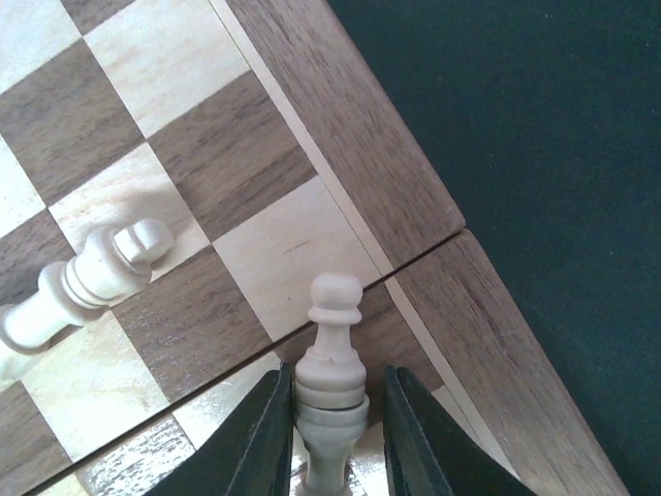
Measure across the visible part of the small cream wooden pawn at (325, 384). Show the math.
Actual size ≈ 1.5 cm
Endpoints: (294, 384), (364, 384)
Size in the image = 364 - 294 = 70 px
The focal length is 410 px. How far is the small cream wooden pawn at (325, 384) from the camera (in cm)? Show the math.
Depth = focal length · actual size / size in the image = 410 · 1.5 / 70 = 8.8 cm
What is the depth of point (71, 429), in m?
0.102
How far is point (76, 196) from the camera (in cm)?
9.9
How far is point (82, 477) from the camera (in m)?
0.102
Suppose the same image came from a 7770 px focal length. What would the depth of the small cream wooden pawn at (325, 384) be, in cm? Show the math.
Depth = focal length · actual size / size in the image = 7770 · 1.5 / 70 = 166.5 cm
